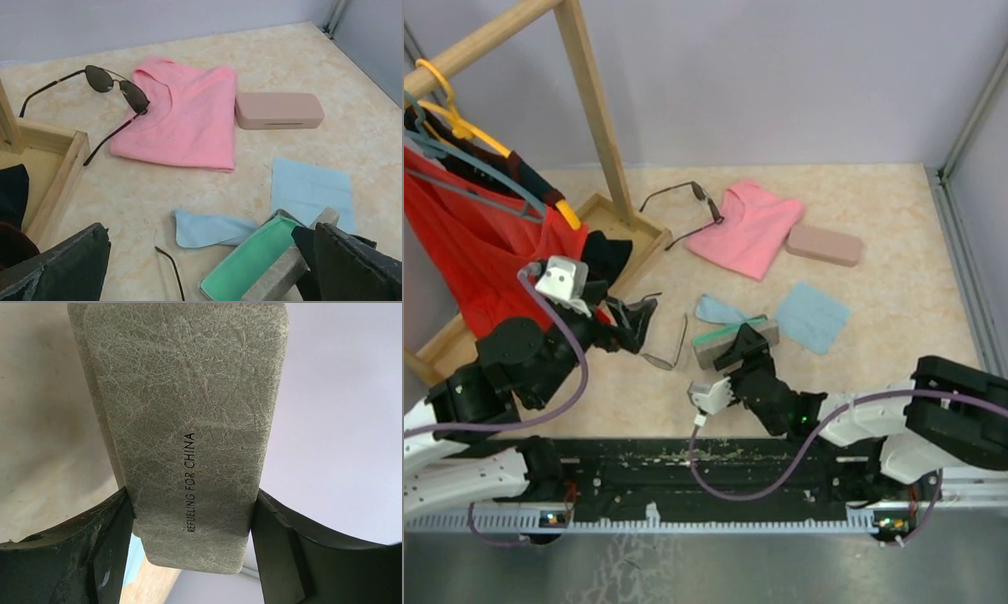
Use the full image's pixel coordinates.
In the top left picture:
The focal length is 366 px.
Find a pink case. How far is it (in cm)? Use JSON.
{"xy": [278, 111], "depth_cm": 66.0}
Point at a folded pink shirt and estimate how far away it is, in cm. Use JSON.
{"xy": [183, 122], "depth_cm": 61.0}
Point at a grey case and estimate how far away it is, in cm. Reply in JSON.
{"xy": [271, 279], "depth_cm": 36.4}
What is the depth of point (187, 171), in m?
0.58
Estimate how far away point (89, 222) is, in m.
0.50
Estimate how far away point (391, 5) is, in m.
0.80
